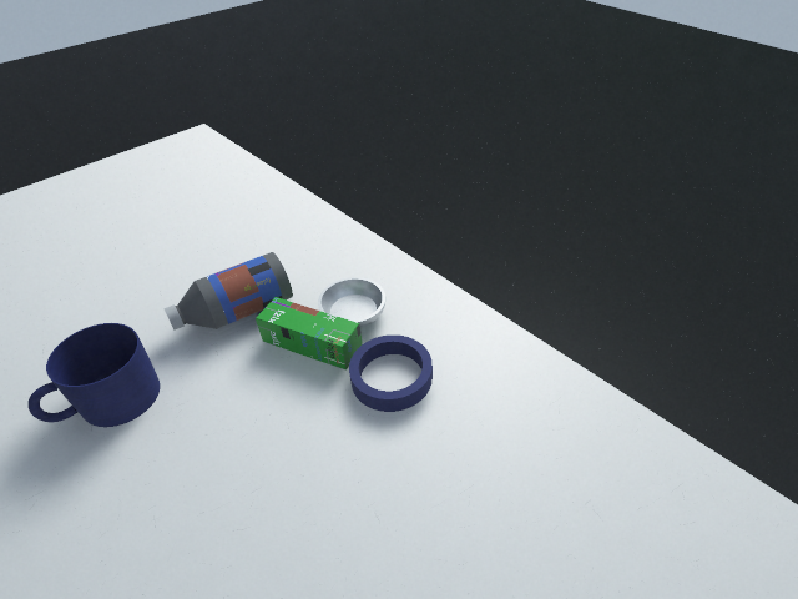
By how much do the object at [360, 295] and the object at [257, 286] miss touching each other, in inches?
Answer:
1.5
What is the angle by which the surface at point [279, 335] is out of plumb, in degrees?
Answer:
0
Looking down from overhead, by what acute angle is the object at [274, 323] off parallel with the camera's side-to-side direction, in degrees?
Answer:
26
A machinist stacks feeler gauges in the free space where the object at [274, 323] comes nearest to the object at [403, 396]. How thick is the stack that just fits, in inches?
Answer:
0.3
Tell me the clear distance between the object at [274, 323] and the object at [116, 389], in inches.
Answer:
4.9
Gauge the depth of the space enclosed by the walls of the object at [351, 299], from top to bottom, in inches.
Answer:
0.8
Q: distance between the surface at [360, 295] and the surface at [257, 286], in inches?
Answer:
5.5
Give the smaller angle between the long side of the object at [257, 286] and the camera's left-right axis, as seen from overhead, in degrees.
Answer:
32
